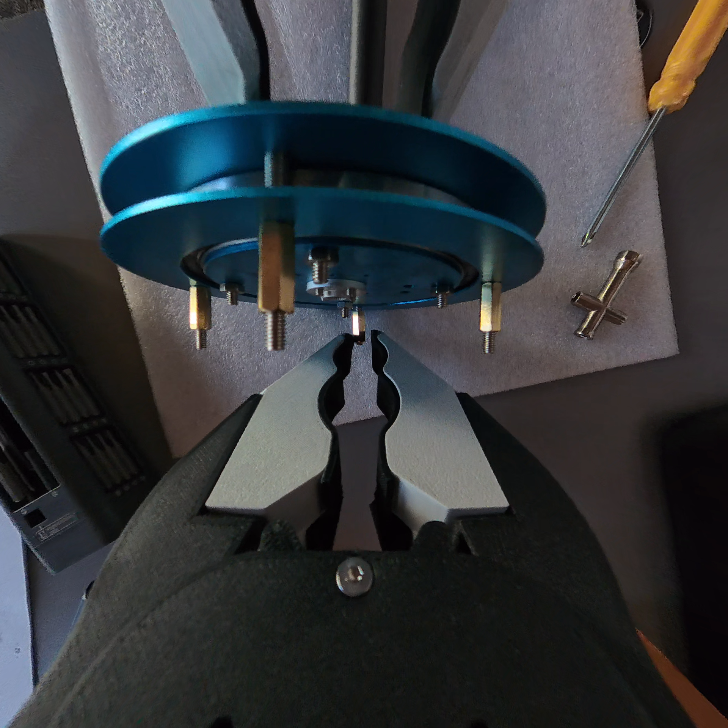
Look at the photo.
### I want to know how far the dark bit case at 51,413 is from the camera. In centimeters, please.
It's 14.0 centimeters away.

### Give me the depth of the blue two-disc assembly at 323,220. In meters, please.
About 0.053 meters.

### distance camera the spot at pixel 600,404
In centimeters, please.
It's about 16.9 centimeters away.

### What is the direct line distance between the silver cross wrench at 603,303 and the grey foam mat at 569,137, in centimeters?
Straight line: 8.6 centimeters.

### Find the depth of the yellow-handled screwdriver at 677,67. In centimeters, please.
Roughly 14.4 centimeters.

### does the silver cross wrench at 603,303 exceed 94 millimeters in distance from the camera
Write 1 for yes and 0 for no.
1

